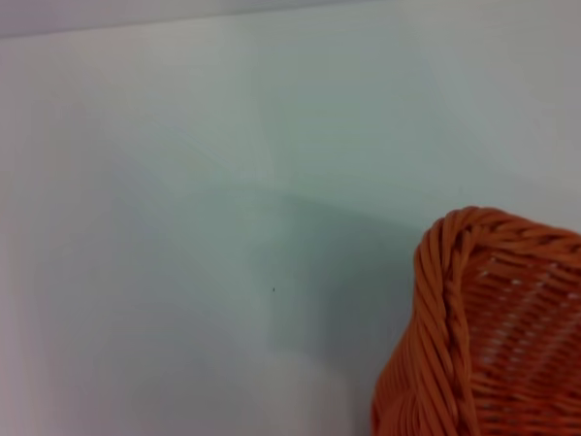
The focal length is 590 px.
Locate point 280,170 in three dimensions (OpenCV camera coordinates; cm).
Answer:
(-0.5, -2.6, 32.1)

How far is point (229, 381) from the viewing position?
25.4 cm

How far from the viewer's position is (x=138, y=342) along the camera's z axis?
249mm

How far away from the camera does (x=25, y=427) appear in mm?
219

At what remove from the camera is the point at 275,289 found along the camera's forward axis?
0.28 metres

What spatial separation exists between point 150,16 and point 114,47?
0.03 m

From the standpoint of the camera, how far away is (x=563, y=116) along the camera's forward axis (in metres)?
0.43

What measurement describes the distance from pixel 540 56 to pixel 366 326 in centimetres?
29.3

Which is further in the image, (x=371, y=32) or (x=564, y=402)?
(x=371, y=32)

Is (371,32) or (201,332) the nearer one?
(201,332)

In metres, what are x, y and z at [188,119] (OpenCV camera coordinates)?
(-0.055, -0.053, 0.317)

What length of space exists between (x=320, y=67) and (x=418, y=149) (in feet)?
0.26

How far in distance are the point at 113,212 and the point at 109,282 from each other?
3.6 centimetres

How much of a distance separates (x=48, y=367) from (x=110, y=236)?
2.48 inches

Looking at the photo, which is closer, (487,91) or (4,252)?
(4,252)

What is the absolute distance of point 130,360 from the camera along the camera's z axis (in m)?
0.24

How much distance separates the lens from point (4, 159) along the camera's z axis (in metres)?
0.27

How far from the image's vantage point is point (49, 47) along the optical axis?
1.022ft

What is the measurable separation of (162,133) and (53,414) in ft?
0.48

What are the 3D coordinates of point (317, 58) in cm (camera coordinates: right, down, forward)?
(1.7, -10.1, 37.6)

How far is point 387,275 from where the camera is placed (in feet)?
1.02
